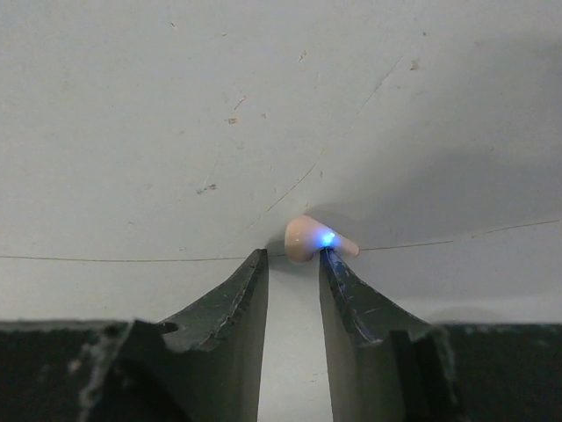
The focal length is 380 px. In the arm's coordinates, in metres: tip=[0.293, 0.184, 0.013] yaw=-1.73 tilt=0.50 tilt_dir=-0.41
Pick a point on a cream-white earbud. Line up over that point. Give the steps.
Cream-white earbud: pixel (311, 236)
Going straight down, the gripper lands at: (293, 255)
Gap right in the image ≈ 0.008 m
Gap up in the image ≈ 0.008 m
Image right, in the arm's axes = (cos(yaw), sin(yaw)) = (cos(-1.73), sin(-1.73)) = (-0.159, -0.987)
Image up, in the arm's axes = (-sin(yaw), cos(yaw)) = (0.987, -0.159)
Move = gap right * image right + gap up * image up = 0.008 * (-0.159, -0.987) + 0.008 * (0.987, -0.159) = (0.007, -0.009) m
Target = tip + move = (0.293, 0.184) + (0.007, -0.009) = (0.300, 0.175) m
Length of the move = sqrt(0.007^2 + (-0.009)^2) = 0.011 m
Already lined up (within 0.02 m)? 0.011 < 0.02, so yes
